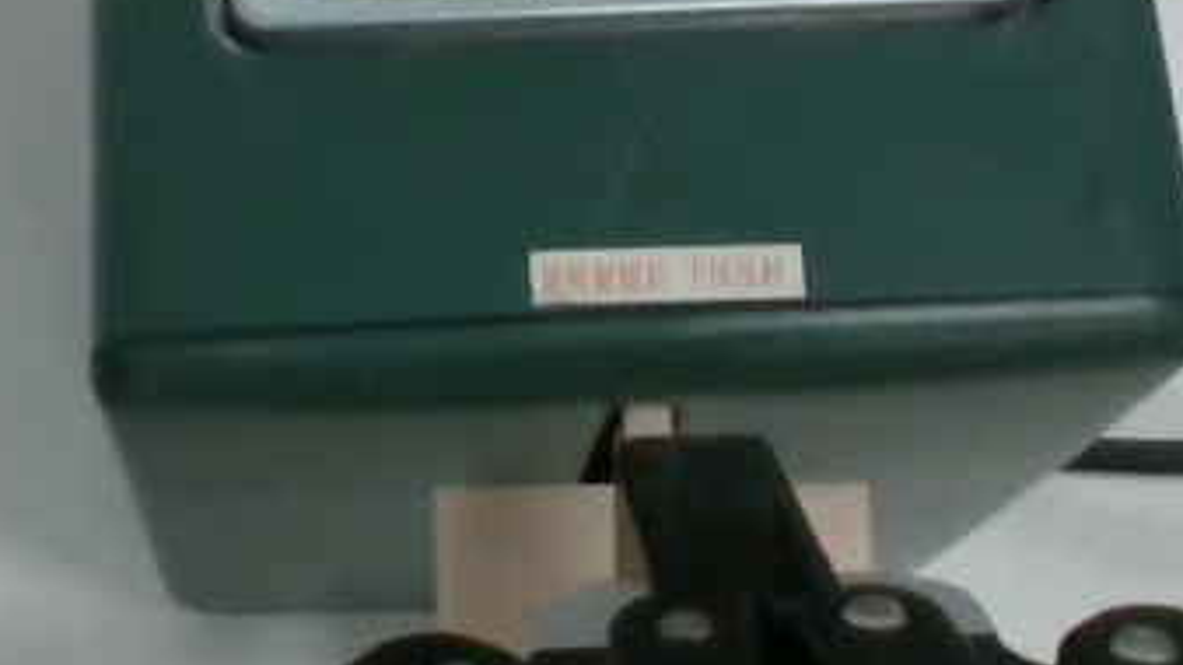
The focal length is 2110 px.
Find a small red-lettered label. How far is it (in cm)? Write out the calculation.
Position in the image: (589, 274)
Opposite edges: (533, 279), (803, 272)
Size in pixels = √((803 − 533)² + (279 − 272)²) = 270 px
Actual size ≈ 3.0 cm
Depth = focal length × actual size ÷ size in pixels = 2110 × 3.0 ÷ 270 = 23.4 cm
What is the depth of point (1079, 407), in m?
0.25
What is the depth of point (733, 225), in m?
0.24
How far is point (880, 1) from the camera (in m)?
0.24
